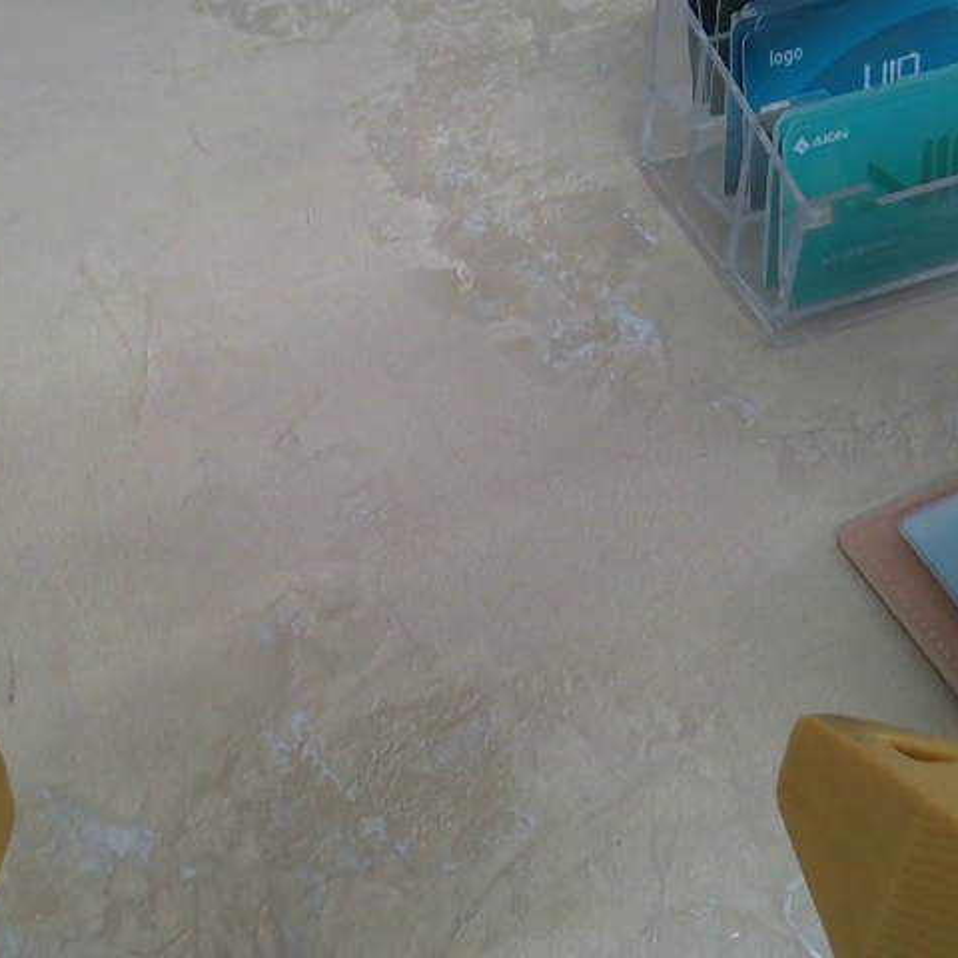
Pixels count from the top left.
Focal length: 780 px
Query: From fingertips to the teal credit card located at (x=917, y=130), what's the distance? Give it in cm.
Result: 27.0 cm in a straight line.
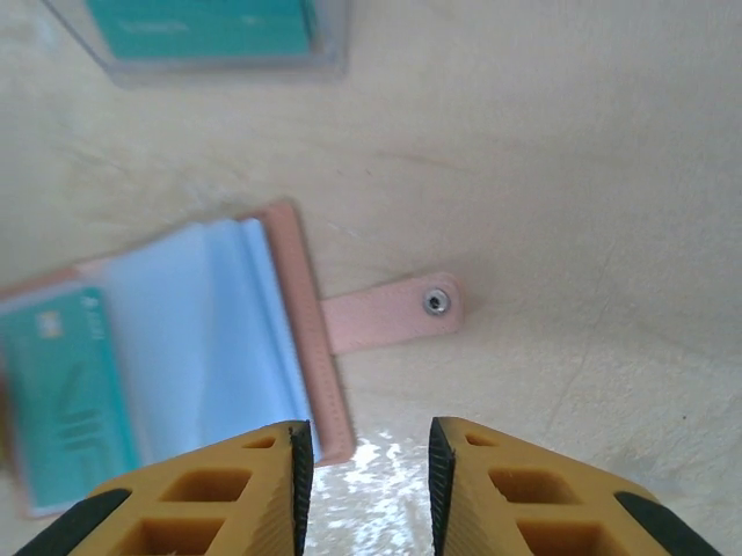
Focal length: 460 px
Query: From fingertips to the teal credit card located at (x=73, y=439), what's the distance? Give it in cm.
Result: 16.8 cm in a straight line.
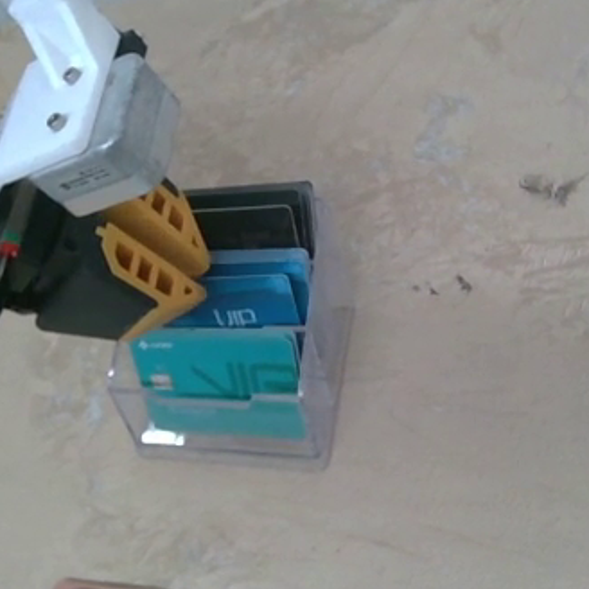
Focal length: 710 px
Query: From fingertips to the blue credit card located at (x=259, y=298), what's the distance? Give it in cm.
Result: 25.2 cm in a straight line.
